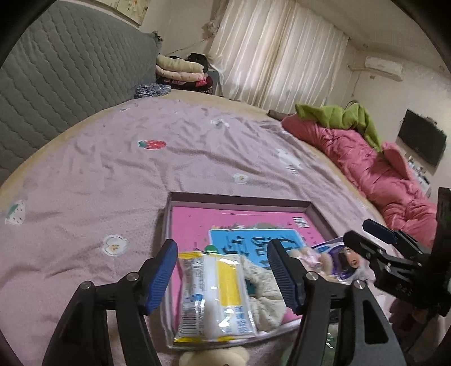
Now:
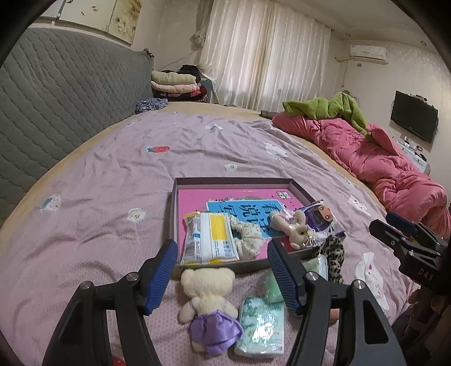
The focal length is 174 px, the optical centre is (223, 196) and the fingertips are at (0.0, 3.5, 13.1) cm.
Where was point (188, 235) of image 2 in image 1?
[186, 290]
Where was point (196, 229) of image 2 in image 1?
[198, 287]
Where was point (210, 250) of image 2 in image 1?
[217, 321]
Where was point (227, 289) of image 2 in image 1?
out of view
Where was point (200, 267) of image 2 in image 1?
[205, 349]
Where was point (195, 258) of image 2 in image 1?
[197, 334]
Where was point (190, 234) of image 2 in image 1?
[189, 290]
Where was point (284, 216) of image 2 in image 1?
[307, 261]
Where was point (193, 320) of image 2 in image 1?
out of view
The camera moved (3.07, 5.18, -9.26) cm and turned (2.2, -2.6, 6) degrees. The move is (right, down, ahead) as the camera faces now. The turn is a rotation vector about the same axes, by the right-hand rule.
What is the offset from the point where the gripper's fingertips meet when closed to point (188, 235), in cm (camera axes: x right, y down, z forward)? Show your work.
Match in image 1: (186, 290)
Lens distortion: too large to triangulate
Depth by eye ≈ 25.2 cm
Right of the camera = (x - centre x) × depth / focal length = (188 - 223) × 25.2 / 174 = -5.1 cm
Down from the camera = (y - centre y) × depth / focal length = (235 - 196) × 25.2 / 174 = 5.6 cm
Offset = (right, down, depth) - fingertips = (-5.1, 5.6, 25.2) - (0.0, 3.5, 13.1) = (-5.1, 2.1, 12.1) cm
Between the fingers? no
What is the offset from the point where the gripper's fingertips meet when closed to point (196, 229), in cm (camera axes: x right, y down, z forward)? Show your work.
Match in image 1: (198, 287)
Lens distortion: too large to triangulate
Depth by eye ≈ 24.9 cm
Right of the camera = (x - centre x) × depth / focal length = (196 - 223) × 24.9 / 174 = -3.9 cm
Down from the camera = (y - centre y) × depth / focal length = (229 - 196) × 24.9 / 174 = 4.7 cm
Offset = (right, down, depth) - fingertips = (-3.9, 4.7, 24.9) - (0.0, 3.5, 13.1) = (-3.9, 1.2, 11.8) cm
Between the fingers? no
